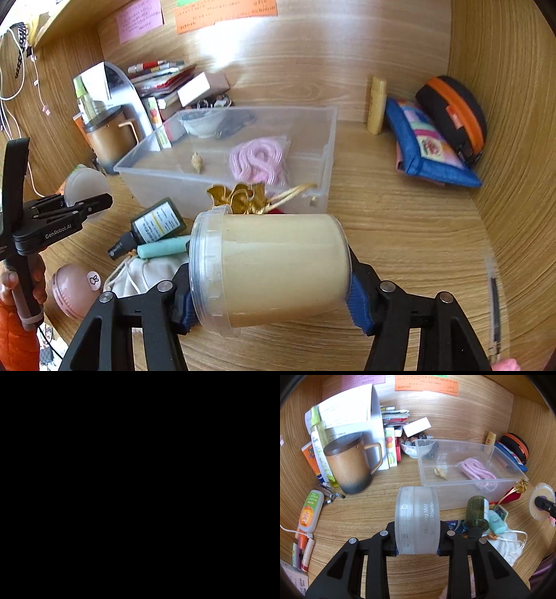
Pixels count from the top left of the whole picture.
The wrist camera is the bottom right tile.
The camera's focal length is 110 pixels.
width across the frosted round powder jar at column 417, row 521 (cm) = 3.3
camera proximity the brown mug at column 349, row 468 vs the frosted round powder jar at column 417, row 521 = frosted round powder jar
closer one (the small patterned bowl at column 409, row 451, the wooden tabletop at column 357, row 516) = wooden tabletop
